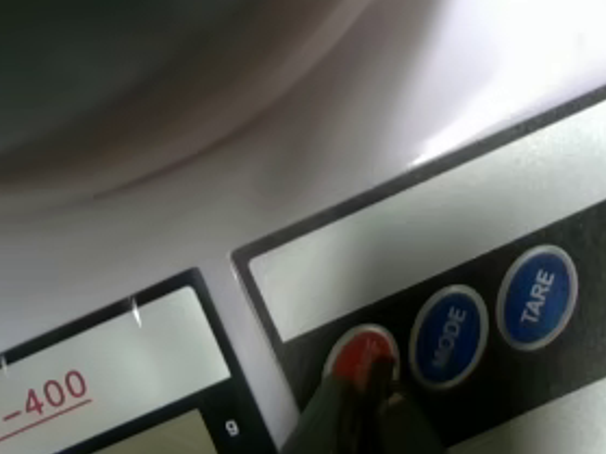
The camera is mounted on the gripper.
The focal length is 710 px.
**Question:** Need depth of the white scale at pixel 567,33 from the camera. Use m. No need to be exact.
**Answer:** 0.10 m

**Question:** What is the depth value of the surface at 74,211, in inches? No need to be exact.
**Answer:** 4 in

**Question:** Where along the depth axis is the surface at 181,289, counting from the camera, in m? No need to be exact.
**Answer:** 0.11 m

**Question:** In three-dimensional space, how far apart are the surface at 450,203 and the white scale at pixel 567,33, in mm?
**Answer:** 31 mm

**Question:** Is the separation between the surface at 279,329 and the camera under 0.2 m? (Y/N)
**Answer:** Y

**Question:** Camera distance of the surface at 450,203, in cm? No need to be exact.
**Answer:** 10 cm

